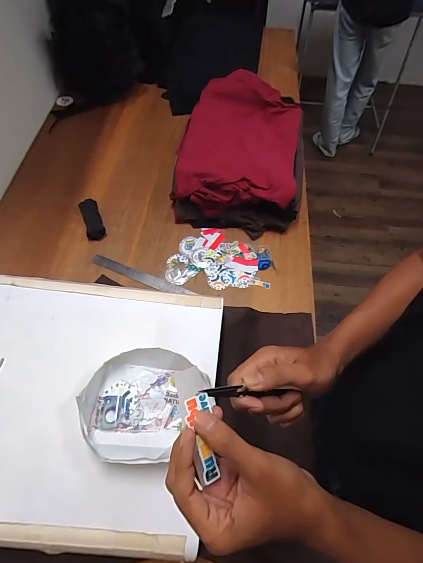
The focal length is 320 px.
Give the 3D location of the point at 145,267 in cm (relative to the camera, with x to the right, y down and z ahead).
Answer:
(-16.8, -3.7, 84.3)

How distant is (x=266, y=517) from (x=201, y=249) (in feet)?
2.239

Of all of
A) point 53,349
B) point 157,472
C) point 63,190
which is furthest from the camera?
point 63,190

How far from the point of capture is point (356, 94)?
1.964 meters

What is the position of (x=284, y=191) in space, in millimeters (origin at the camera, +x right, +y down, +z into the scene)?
(192, -231, 805)

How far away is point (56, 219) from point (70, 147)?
265 mm

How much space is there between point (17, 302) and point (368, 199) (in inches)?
81.14

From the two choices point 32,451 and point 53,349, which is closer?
point 32,451

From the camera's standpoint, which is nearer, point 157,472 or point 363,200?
point 157,472

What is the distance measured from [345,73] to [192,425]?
2.112 metres

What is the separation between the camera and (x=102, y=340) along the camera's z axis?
57.8 cm

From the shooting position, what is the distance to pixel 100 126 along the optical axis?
3.455 ft

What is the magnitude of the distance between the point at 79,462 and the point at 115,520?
95mm

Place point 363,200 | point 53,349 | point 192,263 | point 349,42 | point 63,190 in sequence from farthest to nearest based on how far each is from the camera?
point 363,200 → point 349,42 → point 63,190 → point 192,263 → point 53,349

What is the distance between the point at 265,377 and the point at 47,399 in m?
0.407

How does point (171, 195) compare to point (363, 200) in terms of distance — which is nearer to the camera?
point (171, 195)

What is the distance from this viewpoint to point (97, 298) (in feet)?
1.996

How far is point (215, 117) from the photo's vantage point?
97.9cm

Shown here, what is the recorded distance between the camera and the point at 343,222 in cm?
190.1

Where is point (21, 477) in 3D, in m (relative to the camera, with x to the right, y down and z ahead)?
(-0.272, 0.284, 0.474)

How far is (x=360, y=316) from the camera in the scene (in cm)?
37.5

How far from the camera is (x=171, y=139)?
42.54 inches

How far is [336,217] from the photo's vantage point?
192.2 cm
